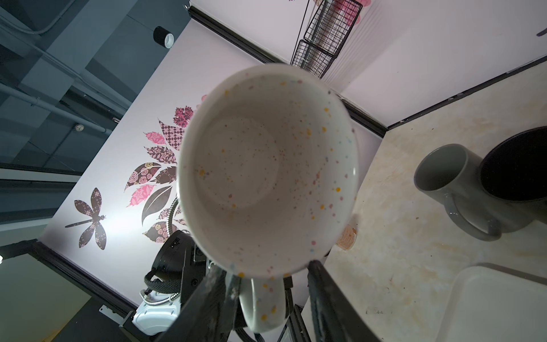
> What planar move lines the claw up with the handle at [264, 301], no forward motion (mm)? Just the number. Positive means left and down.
-1, 19
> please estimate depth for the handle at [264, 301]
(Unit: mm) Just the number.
100
